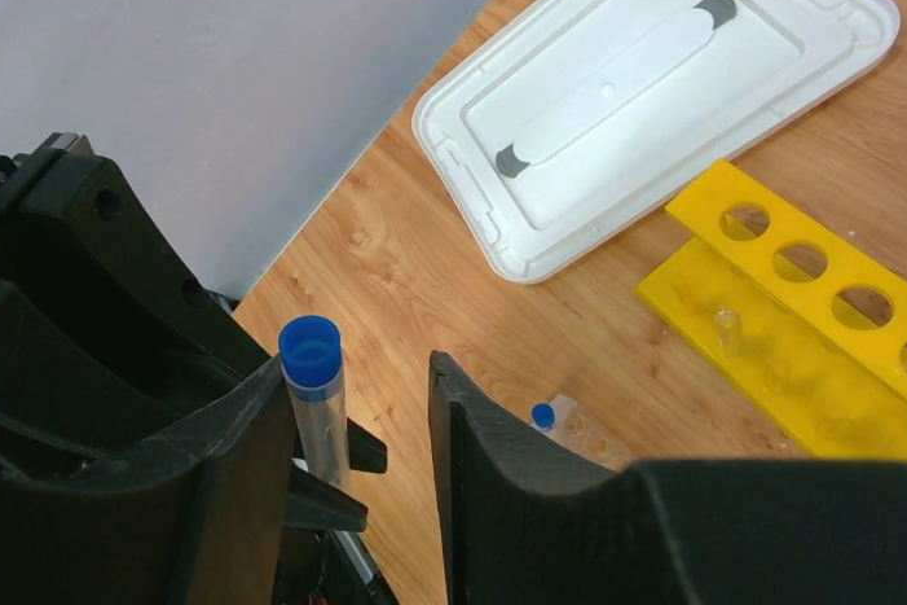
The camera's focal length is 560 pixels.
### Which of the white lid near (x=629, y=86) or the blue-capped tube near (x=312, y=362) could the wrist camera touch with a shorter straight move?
the blue-capped tube

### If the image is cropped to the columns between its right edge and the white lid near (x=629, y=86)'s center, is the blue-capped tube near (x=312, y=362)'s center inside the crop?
no

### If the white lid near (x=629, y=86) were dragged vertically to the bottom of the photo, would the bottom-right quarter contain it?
yes

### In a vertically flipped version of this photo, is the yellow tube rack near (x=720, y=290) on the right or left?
right

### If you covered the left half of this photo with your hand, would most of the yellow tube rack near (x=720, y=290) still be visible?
yes

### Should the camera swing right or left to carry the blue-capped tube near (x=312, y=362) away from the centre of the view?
right

